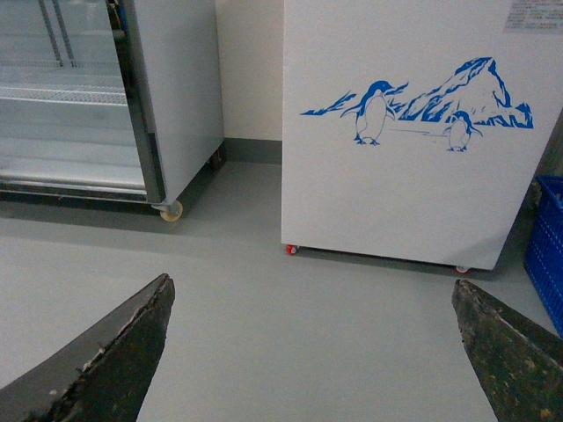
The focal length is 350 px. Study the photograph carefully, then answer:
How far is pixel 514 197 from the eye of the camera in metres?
0.701

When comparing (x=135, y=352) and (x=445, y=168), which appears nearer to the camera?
(x=135, y=352)

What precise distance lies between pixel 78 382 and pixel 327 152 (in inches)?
28.06

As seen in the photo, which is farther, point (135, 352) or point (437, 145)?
point (437, 145)

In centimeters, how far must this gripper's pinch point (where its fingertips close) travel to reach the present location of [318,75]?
63.5

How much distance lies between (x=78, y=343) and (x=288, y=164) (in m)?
0.725

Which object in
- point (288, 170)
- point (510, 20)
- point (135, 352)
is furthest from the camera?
point (288, 170)

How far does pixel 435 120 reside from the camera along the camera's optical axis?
66.0cm

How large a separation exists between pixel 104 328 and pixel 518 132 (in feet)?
2.478

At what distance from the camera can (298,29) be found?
633 millimetres

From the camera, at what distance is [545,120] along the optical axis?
61.5cm

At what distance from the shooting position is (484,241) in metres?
0.764

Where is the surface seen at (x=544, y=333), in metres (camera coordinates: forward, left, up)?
(0.076, -0.058, -0.026)

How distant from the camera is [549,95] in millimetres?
597

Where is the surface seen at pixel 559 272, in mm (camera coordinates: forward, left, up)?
(731, -584, -119)

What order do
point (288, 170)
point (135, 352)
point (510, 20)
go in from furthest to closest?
1. point (288, 170)
2. point (510, 20)
3. point (135, 352)

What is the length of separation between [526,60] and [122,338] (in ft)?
2.402

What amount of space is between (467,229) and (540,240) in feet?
0.657

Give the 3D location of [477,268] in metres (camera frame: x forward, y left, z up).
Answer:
(0.812, -0.456, -0.122)

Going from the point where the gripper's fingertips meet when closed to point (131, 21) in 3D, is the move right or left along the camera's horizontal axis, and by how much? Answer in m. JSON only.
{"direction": "left", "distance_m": 0.309}

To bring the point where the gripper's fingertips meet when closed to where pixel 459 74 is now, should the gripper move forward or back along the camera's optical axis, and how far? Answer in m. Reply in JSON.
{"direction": "forward", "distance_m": 0.509}

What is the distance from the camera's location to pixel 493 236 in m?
0.755

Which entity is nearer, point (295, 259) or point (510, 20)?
point (510, 20)

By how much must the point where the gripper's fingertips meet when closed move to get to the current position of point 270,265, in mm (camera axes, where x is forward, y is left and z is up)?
(785, 36, -104)

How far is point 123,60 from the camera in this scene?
2.400ft

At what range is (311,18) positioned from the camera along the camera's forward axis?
62.0 cm

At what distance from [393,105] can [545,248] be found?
0.489 m
